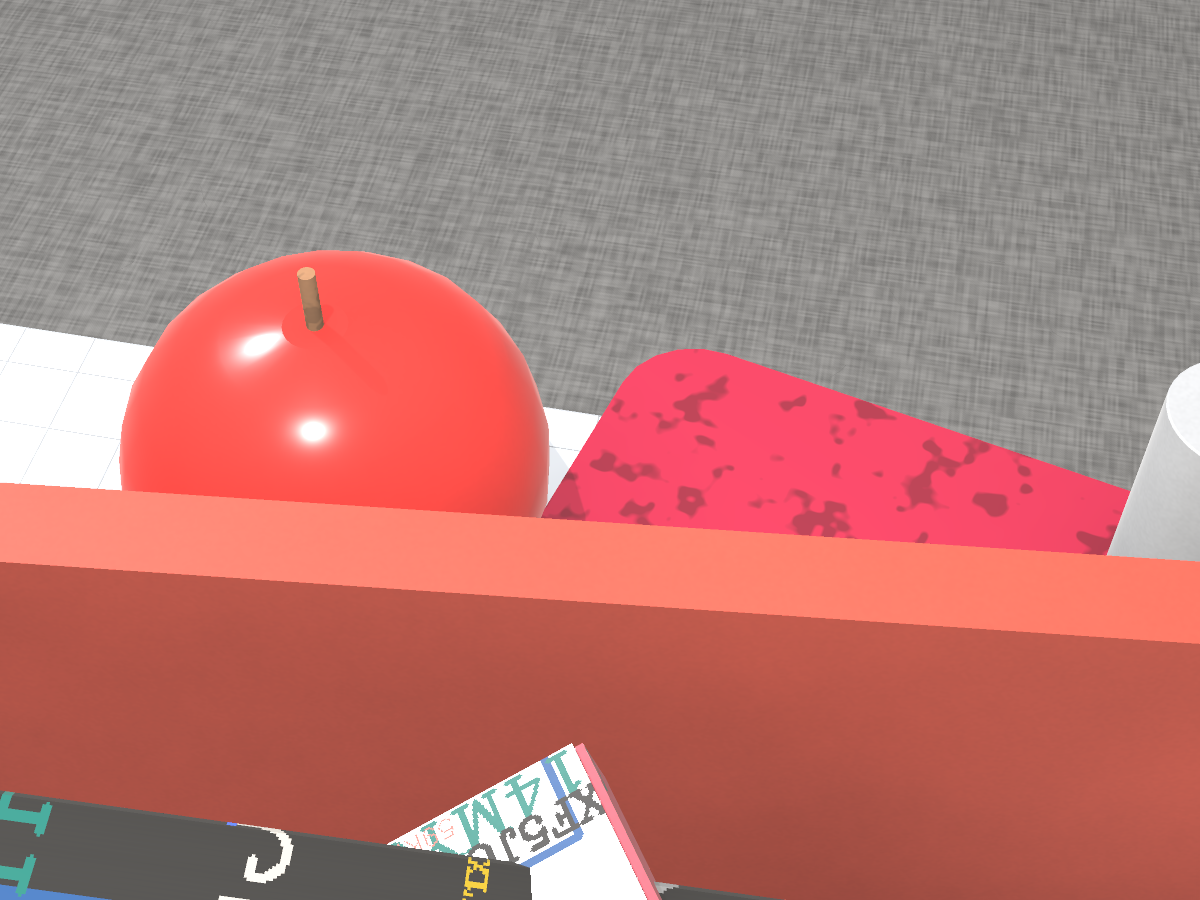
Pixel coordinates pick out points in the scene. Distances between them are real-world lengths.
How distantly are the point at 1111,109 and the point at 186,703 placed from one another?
5.363ft

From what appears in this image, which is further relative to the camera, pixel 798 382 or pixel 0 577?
pixel 798 382

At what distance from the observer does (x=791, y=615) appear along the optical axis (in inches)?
8.00

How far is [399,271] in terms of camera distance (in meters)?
0.27

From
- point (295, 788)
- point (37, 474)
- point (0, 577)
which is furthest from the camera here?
point (37, 474)

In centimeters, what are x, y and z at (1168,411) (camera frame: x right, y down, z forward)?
(8.4, -0.6, 26.4)

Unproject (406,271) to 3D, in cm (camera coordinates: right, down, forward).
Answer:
(-2.9, -2.7, 26.6)

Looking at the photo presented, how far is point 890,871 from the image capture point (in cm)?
24.9

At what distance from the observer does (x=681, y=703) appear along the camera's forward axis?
0.720 ft

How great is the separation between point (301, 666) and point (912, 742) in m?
0.08

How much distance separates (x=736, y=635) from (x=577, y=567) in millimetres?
20

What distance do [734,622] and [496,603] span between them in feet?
0.09

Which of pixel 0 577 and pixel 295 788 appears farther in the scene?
pixel 295 788

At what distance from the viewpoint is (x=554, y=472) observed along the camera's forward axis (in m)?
0.31

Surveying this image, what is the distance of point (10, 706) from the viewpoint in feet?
0.77

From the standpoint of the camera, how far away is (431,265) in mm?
1588

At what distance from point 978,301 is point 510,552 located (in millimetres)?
1402

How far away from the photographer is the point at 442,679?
22.0cm

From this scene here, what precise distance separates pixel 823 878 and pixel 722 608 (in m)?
0.07

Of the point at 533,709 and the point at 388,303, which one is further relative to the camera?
the point at 388,303

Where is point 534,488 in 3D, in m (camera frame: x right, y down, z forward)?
(-0.010, 0.006, 0.265)

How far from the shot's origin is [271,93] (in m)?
1.74

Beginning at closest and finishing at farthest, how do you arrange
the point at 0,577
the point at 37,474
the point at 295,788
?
the point at 0,577, the point at 295,788, the point at 37,474
